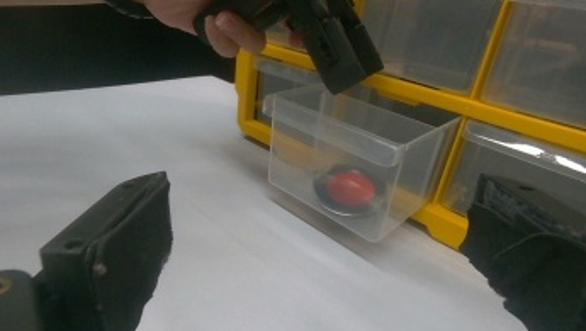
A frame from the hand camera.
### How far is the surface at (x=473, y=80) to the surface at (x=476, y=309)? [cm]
16.6cm

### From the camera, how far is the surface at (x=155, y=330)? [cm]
20.7cm

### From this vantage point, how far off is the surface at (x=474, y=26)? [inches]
10.8in

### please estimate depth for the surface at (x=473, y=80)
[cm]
28.4cm

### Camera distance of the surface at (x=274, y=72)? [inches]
16.0in

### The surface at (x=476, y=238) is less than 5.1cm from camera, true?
Nope

